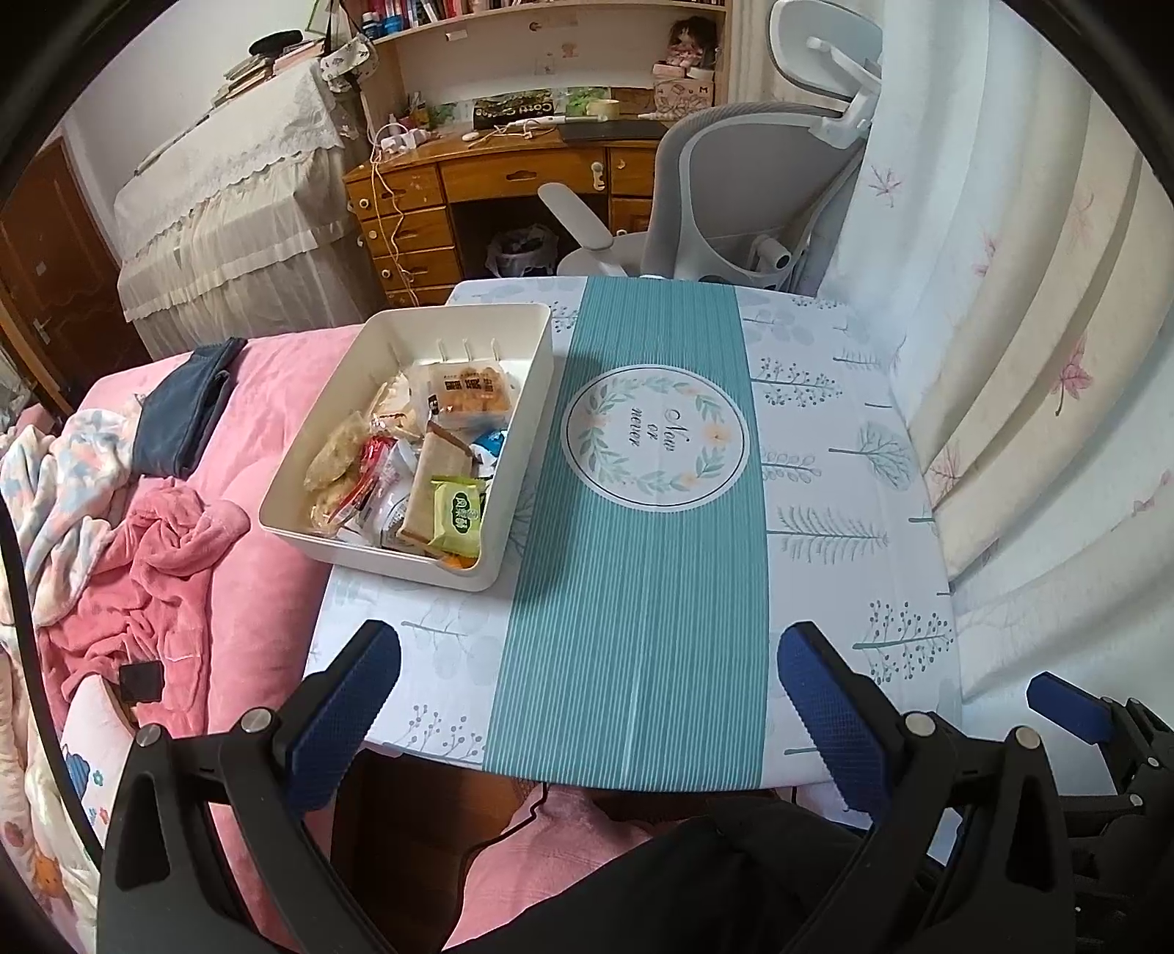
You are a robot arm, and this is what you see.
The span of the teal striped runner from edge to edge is 8.9 inches.
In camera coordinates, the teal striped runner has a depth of 14.1 inches.
